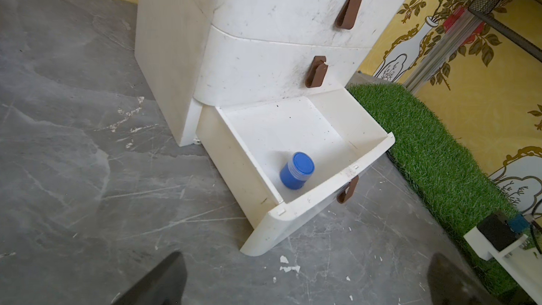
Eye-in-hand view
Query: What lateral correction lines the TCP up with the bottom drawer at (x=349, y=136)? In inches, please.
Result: right 3.2
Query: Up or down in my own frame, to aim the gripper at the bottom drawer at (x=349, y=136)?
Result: down
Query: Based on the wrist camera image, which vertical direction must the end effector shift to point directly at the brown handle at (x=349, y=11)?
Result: up
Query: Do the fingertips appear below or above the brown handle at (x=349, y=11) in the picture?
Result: below
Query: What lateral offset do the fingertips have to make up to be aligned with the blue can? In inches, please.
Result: left 0.3
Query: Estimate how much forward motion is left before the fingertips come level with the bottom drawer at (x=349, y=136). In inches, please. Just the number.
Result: 12.7
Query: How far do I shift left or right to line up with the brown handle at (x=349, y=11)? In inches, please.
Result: right 1.8
